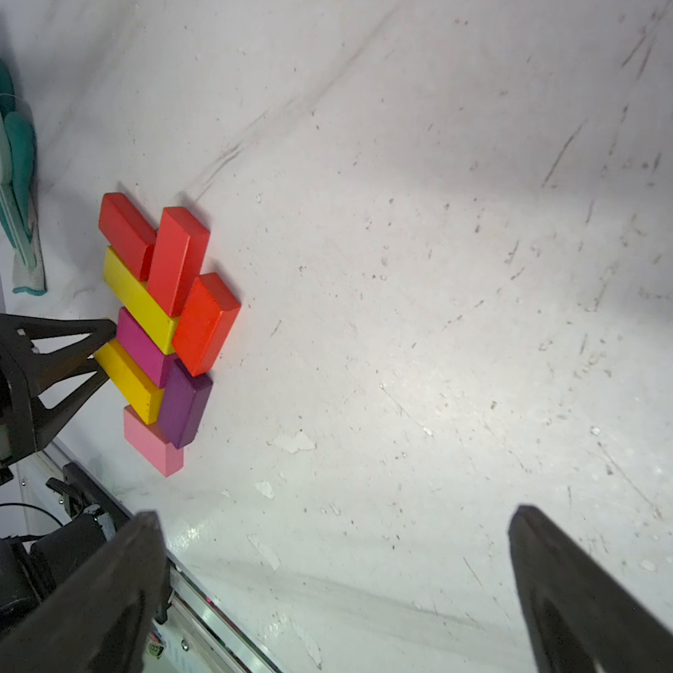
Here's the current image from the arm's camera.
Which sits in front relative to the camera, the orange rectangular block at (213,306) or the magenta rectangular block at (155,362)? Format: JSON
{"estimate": "orange rectangular block"}
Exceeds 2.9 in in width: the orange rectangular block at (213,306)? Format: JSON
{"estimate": false}
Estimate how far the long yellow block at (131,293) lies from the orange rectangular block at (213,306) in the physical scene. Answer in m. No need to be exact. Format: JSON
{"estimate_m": 0.09}
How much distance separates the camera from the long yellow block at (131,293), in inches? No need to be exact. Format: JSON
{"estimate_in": 12}
